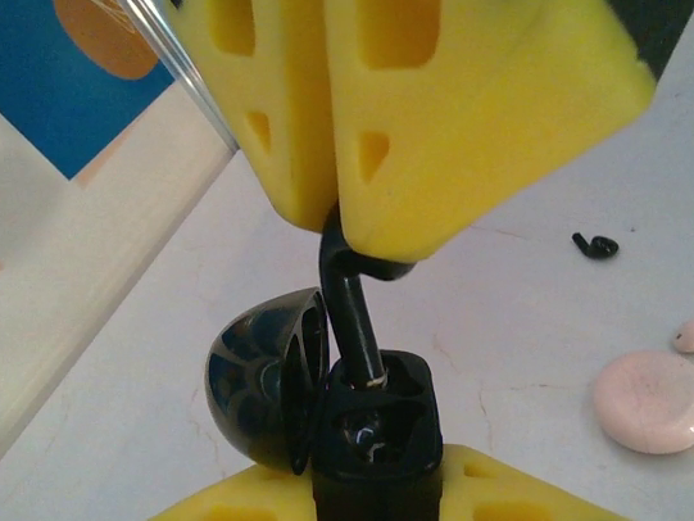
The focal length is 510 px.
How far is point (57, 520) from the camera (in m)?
0.383
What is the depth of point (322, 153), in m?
0.070
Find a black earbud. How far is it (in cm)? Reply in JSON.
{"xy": [350, 304], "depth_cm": 7.9}
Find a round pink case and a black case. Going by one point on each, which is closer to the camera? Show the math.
Round pink case: at (654, 401), depth ≈ 21.9 cm
Black case: at (376, 431), depth ≈ 7.9 cm
Compare the depths: 7.9 < 21.9
Answer: black case
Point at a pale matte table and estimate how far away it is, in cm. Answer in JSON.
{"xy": [515, 316], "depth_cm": 31.1}
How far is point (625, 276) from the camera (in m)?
0.293
